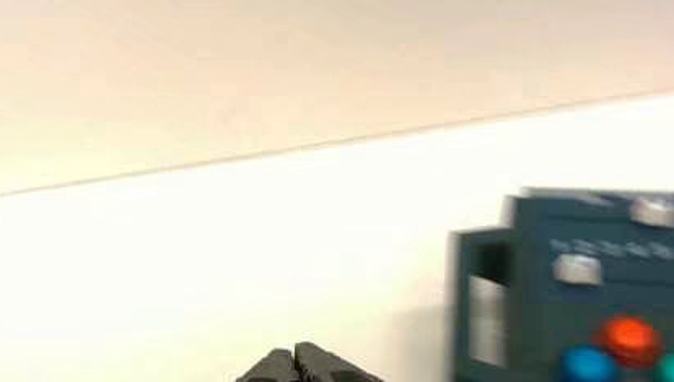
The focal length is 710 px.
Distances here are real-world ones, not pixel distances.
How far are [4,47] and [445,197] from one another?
1.351 ft

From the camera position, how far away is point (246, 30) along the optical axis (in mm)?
635

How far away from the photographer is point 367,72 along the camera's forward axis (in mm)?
682

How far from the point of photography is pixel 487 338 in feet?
1.687

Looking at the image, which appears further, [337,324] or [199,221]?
[199,221]

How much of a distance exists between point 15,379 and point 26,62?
282mm

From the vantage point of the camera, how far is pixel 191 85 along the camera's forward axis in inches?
25.79

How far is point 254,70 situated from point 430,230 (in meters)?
0.216

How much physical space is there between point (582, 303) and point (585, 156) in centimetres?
27.8

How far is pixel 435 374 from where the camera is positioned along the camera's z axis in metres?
0.502

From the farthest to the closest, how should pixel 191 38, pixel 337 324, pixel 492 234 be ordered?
1. pixel 191 38
2. pixel 337 324
3. pixel 492 234

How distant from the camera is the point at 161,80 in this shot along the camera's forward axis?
64.7 centimetres

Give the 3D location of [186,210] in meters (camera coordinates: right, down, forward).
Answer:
(-0.143, 0.019, 0.656)

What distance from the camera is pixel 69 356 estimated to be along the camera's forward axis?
52.5 cm

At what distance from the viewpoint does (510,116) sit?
0.740 m

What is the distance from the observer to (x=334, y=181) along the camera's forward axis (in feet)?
2.217

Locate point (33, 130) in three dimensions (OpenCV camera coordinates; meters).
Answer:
(-0.289, -0.058, 0.650)

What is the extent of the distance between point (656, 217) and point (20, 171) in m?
0.554

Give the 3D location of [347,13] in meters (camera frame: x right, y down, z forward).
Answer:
(0.007, -0.155, 0.644)

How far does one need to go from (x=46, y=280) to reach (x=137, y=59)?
0.702ft

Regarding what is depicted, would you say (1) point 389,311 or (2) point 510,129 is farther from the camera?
(2) point 510,129

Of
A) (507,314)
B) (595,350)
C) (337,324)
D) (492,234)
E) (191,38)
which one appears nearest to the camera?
(595,350)

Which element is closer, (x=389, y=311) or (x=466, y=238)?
(x=466, y=238)
